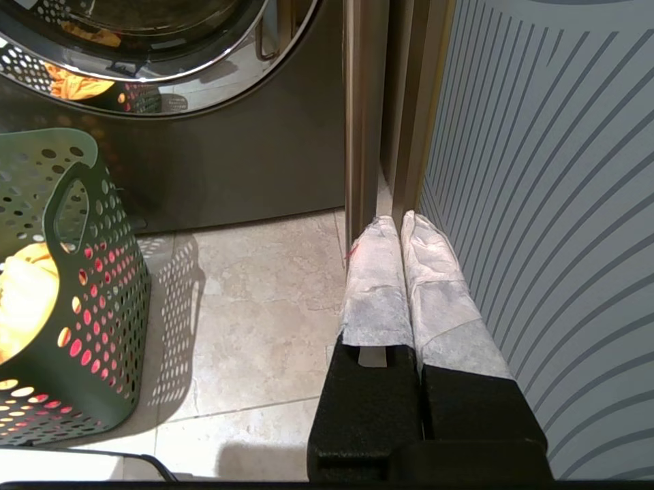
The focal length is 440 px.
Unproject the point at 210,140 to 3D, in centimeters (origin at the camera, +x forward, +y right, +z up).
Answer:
(76.2, -19.6, 17.7)

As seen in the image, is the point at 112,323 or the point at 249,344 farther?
the point at 249,344

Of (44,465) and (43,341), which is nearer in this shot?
(43,341)

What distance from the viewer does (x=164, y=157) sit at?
77.7 cm

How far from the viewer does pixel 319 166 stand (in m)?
0.84

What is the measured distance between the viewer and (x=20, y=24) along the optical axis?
0.60 metres

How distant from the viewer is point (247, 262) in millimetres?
896

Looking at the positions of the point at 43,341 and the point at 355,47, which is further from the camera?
the point at 43,341

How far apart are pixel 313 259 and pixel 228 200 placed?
7.98 inches

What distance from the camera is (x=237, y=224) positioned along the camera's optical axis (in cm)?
95.4

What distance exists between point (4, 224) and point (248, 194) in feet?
1.32

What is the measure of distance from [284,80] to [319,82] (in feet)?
0.18

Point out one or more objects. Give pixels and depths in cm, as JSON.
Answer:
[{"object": "basket", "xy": [96, 286], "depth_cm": 59.5}]

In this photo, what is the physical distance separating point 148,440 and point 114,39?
59.3 cm

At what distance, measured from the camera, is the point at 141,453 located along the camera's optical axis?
683 mm

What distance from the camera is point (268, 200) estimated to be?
89.0cm

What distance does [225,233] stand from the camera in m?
0.94

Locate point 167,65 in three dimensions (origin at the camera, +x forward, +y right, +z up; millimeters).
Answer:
(653, -229, 259)
